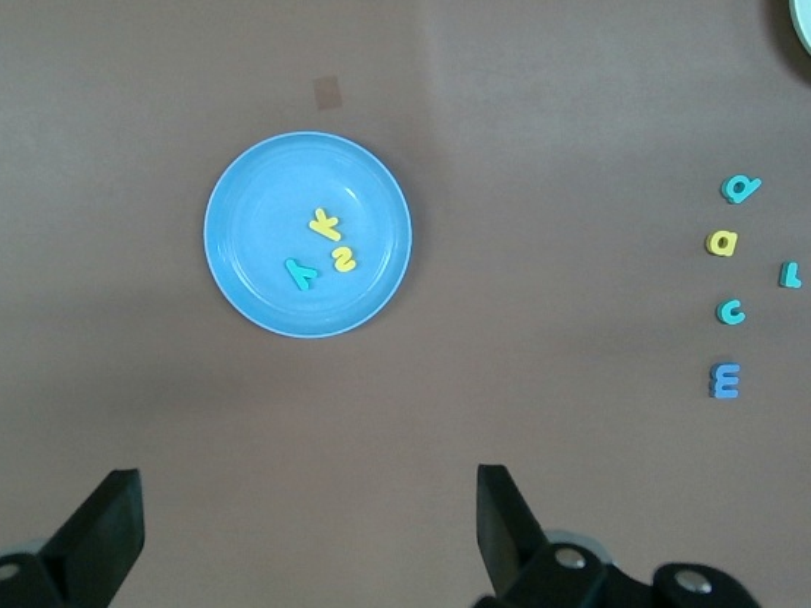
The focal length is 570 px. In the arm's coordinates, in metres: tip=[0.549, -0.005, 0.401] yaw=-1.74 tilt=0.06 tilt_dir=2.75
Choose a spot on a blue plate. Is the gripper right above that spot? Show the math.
Blue plate: pixel (309, 221)
Where the gripper would land: (343, 266)
Gap right in the image ≈ -0.032 m
Gap up in the image ≈ 0.044 m
Image right, in the arm's axes = (cos(yaw), sin(yaw)) = (cos(-1.74), sin(-1.74)) = (-0.168, -0.986)
Image up, in the arm's axes = (-sin(yaw), cos(yaw)) = (0.986, -0.168)
Move = gap right * image right + gap up * image up = -0.032 * (-0.168, -0.986) + 0.044 * (0.986, -0.168) = (0.049, 0.024) m
Target = tip + move = (0.549, -0.005) + (0.049, 0.024) = (0.598, 0.019) m
Distance to move = sqrt(0.049^2 + 0.024^2) = 0.055 m
Lined up (within 0.02 m)? 0.055 >= 0.02, so no
